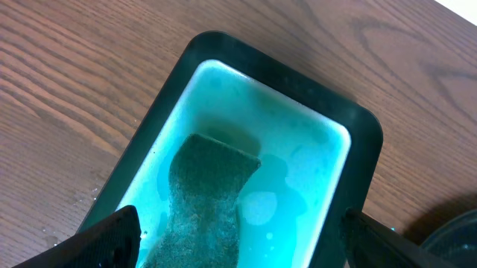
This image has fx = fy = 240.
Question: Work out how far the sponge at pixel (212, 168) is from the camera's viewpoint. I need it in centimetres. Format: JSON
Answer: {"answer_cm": 18.6}

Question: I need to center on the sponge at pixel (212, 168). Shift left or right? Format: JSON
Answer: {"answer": "left"}

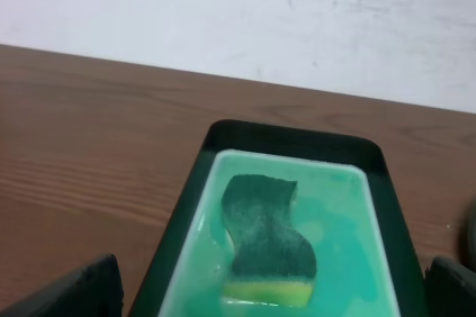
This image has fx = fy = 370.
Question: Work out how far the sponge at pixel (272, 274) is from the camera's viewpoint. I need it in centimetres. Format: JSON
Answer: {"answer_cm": 25.2}

